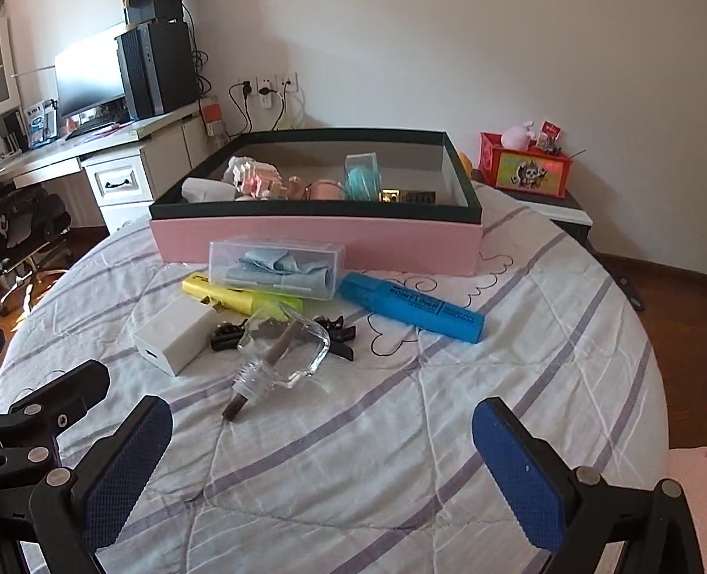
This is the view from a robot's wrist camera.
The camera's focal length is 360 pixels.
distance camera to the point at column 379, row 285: 24.6 cm
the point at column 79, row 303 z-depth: 25.3 cm
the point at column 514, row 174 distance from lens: 115.8 cm
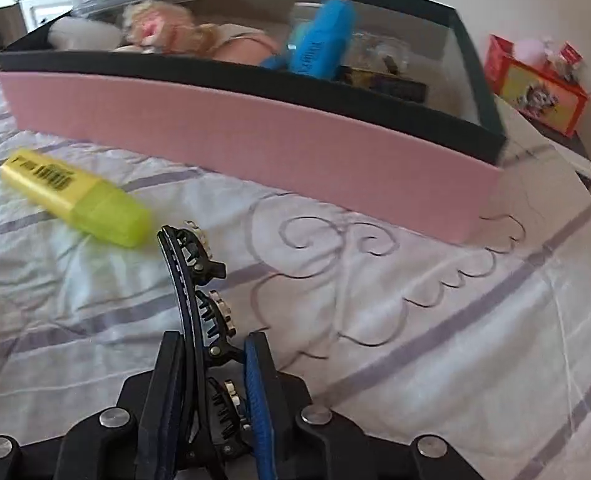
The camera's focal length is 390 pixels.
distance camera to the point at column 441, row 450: 6.8 cm
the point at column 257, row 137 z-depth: 16.4 cm
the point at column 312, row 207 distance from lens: 17.6 cm
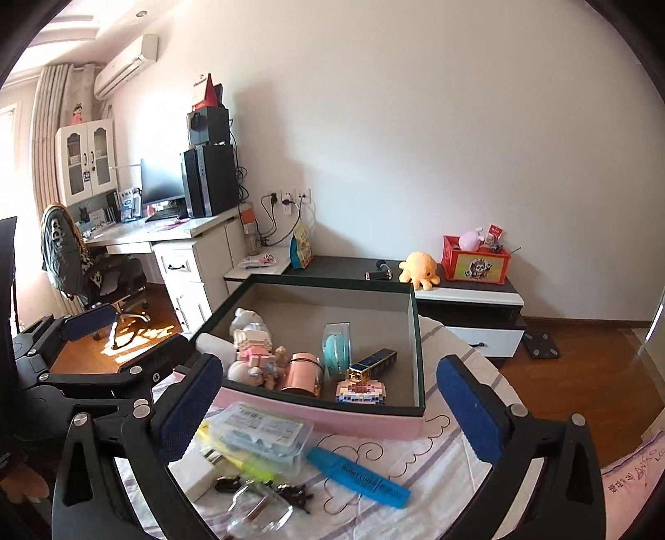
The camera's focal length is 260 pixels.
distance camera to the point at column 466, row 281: 112.2 cm
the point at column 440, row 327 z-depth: 37.0 cm
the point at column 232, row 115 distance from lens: 119.3 cm
